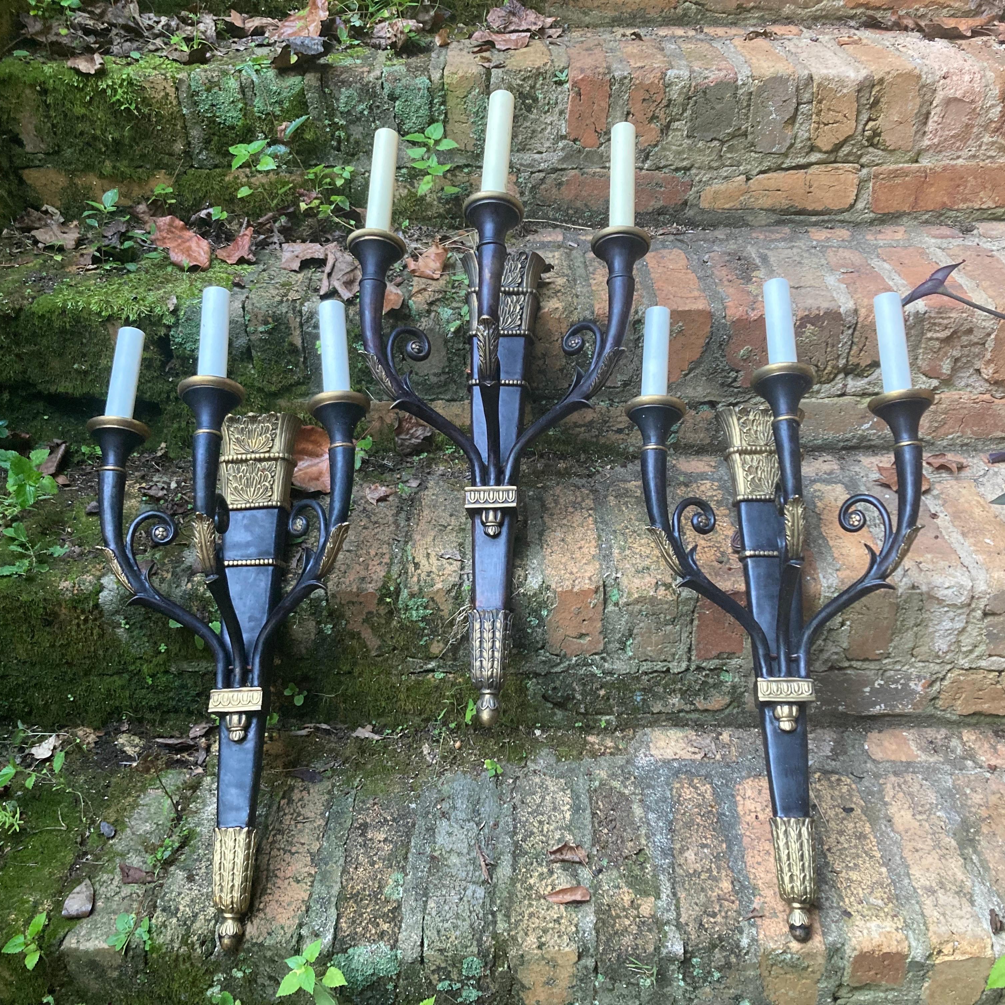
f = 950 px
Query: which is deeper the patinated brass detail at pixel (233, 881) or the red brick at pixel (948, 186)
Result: Looks like the red brick.
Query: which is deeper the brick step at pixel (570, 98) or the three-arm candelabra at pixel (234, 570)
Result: Looks like the brick step.
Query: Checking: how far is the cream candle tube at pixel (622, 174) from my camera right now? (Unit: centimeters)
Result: Looks like 90.6 centimeters.
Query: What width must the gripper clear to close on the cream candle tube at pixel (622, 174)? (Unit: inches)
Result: roughly 1.0 inches
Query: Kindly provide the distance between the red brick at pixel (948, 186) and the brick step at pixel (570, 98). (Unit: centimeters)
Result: Around 51.3 centimeters.
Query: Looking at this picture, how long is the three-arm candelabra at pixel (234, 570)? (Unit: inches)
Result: Around 24.1 inches, longest side.
